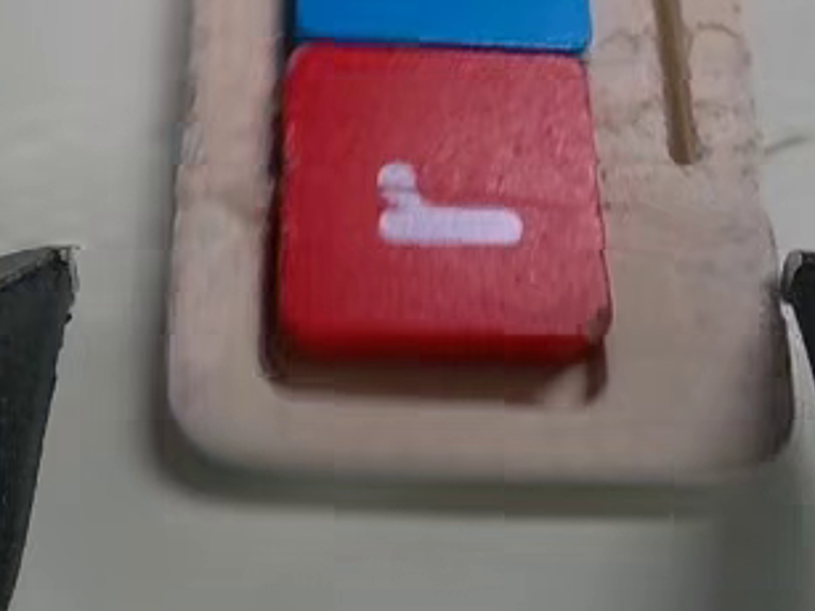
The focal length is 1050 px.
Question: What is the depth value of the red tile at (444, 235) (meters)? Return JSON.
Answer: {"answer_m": 0.094}

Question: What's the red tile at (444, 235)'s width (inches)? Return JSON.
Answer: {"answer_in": 1.1}

